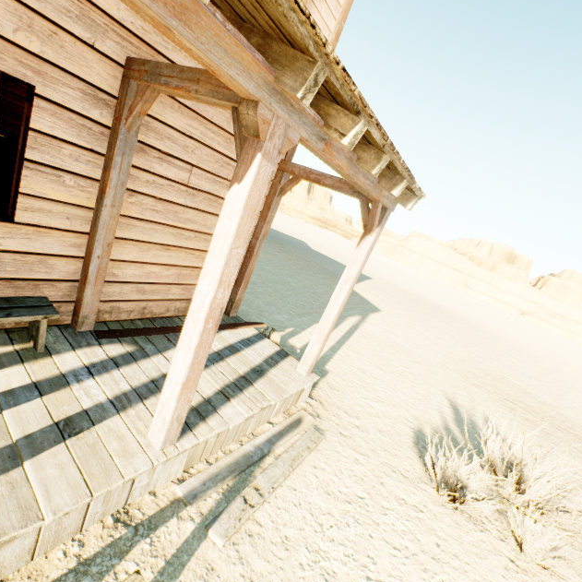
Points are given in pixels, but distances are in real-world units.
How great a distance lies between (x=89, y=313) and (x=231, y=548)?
107 inches

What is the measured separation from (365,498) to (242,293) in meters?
3.46

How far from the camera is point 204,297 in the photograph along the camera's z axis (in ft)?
6.83

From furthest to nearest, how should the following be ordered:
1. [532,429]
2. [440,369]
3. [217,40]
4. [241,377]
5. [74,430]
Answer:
1. [440,369]
2. [532,429]
3. [241,377]
4. [74,430]
5. [217,40]

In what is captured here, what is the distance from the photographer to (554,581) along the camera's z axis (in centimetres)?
330

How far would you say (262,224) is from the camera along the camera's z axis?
4892mm

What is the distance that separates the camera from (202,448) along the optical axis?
2.85m

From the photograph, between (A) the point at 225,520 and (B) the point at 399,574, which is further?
(B) the point at 399,574

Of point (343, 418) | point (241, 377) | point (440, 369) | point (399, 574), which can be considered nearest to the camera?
point (399, 574)

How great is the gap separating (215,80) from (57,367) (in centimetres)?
281

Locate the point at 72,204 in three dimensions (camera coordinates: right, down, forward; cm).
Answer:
(-213, -84, 287)

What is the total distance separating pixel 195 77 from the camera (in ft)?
7.03

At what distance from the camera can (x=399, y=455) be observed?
4.29m

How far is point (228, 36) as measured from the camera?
1.35 m

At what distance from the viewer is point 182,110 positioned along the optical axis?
127 inches

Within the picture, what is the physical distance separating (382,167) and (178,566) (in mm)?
3481

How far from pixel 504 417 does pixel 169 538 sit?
322 inches

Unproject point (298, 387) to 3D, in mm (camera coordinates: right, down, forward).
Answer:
(103, 1334, 4060)

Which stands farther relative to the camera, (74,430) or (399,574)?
(399,574)

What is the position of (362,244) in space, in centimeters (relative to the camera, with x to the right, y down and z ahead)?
(96, -62, 395)

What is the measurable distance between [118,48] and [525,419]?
10.9 m

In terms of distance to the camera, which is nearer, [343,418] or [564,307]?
[343,418]

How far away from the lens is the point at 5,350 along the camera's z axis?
269 cm
